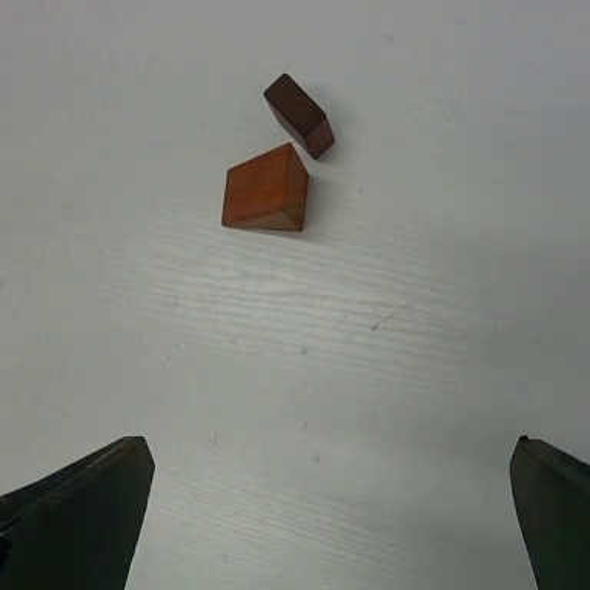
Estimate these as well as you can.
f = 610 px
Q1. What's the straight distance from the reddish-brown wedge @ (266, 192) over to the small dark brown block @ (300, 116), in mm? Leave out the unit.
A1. 37

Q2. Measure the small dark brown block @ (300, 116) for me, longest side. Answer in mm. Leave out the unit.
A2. 40

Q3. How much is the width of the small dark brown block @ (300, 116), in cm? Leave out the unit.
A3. 1.7

